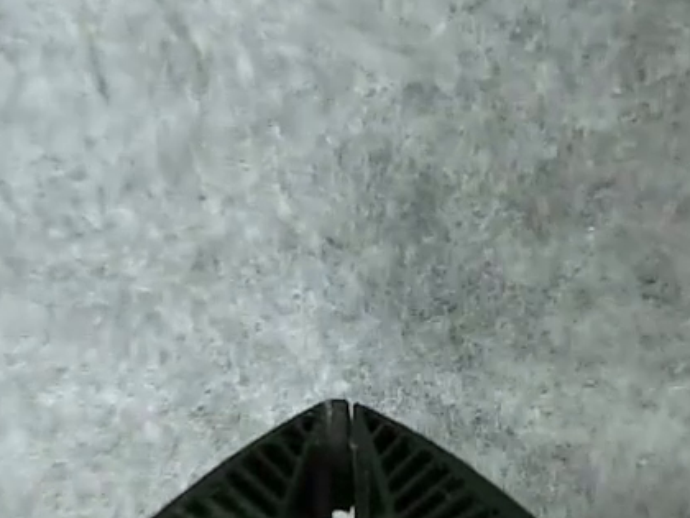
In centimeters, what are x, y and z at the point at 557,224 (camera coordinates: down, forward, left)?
(-0.6, 13.9, -4.0)

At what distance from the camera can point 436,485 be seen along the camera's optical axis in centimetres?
10.5

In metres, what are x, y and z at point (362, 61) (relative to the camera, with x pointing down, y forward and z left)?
(-0.036, 0.140, -0.003)

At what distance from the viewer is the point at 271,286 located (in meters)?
0.147

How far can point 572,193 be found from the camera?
0.138 metres

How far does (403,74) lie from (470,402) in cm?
6.3

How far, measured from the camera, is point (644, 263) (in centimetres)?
13.8

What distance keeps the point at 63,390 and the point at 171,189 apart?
0.047 metres

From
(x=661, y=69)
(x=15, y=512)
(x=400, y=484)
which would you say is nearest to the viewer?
(x=400, y=484)

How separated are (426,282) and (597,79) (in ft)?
0.157

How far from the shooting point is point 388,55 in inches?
5.50

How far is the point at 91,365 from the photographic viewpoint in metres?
0.153

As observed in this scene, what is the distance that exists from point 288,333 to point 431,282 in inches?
1.18

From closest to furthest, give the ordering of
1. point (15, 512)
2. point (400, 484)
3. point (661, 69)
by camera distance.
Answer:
point (400, 484) → point (661, 69) → point (15, 512)

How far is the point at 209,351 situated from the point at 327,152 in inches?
1.80

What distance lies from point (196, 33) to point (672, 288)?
0.101 m

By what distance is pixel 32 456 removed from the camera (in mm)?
157

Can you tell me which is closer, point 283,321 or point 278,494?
point 278,494

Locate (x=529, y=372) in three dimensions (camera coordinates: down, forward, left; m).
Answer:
(0.022, 0.142, -0.036)

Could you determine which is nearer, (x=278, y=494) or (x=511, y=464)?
(x=278, y=494)

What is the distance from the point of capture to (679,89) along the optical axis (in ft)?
0.440

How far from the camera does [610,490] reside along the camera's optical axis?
0.142 m
